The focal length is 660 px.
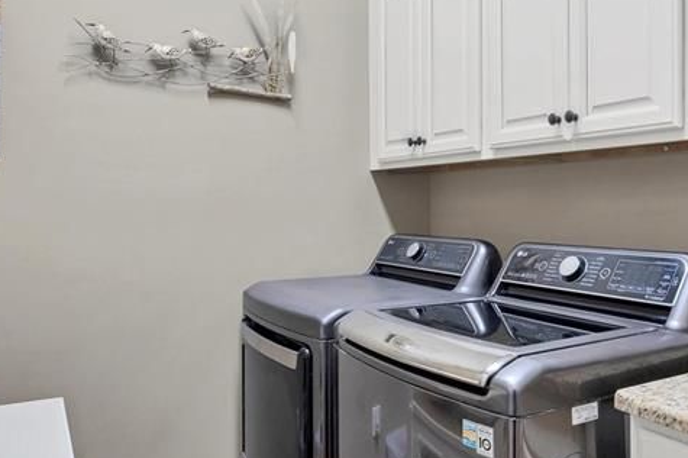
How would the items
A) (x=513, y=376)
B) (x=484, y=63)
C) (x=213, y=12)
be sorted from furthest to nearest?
(x=213, y=12), (x=484, y=63), (x=513, y=376)

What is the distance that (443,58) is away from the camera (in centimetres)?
213

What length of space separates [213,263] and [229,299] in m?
0.15

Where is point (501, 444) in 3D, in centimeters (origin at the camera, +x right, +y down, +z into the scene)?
(28, 37, 118)

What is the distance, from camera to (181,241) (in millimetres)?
2348

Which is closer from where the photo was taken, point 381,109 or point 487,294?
point 487,294

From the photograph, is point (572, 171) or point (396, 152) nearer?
point (572, 171)

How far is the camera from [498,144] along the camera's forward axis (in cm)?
191

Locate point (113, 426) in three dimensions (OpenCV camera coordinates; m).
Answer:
(-0.73, 0.62, 2.28)

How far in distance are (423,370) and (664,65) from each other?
2.77 ft

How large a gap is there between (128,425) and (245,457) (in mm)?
397

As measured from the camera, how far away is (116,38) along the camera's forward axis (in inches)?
86.3

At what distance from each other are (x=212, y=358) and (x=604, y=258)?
141 centimetres

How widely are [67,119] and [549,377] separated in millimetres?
1695

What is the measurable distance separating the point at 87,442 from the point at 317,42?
62.8 inches

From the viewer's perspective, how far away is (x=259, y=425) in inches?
84.5

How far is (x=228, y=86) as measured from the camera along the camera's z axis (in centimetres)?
237

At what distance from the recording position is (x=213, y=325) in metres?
2.42

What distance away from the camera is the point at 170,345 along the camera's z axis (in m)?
2.36

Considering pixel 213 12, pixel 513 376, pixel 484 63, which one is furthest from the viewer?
pixel 213 12

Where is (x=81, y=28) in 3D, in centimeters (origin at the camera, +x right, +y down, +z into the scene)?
(-84, -66, 215)

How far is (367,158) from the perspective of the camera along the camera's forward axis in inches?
105

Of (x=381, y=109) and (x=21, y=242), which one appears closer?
(x=21, y=242)
